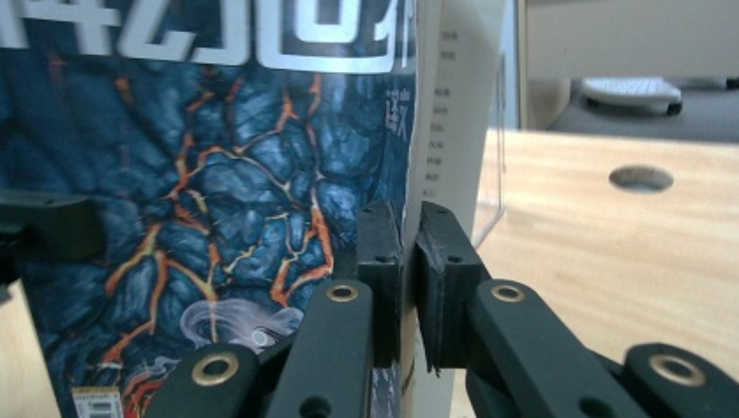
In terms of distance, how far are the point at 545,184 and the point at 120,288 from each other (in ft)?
1.183

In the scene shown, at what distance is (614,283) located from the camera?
0.859ft

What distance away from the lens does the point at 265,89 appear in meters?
0.136

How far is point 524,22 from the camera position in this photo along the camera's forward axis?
4.427ft

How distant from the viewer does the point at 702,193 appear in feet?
1.044

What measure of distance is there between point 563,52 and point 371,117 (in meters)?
1.456

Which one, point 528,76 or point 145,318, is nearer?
point 145,318

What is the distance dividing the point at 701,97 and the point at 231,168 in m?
2.119

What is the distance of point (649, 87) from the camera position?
5.266ft

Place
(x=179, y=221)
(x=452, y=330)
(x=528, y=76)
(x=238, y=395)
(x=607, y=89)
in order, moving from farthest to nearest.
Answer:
(x=607, y=89), (x=528, y=76), (x=179, y=221), (x=452, y=330), (x=238, y=395)

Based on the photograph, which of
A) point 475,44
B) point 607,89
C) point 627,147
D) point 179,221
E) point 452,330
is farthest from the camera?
point 607,89

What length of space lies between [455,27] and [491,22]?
0.013 metres

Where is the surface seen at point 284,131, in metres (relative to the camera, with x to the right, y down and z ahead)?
(-0.031, -0.028, 0.140)

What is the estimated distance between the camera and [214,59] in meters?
0.131

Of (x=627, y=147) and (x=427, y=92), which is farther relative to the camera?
(x=627, y=147)

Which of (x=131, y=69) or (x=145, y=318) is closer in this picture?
(x=131, y=69)

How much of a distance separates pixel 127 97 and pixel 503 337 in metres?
0.139

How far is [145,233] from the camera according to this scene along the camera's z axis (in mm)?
145

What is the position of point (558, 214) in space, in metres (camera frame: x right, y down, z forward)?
(0.166, 0.005, 0.337)

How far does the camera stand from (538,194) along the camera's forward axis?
0.366 meters

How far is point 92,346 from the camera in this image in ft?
0.511

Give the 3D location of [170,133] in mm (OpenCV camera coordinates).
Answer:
(-71, -27, 136)

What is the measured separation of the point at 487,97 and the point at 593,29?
140.4 centimetres
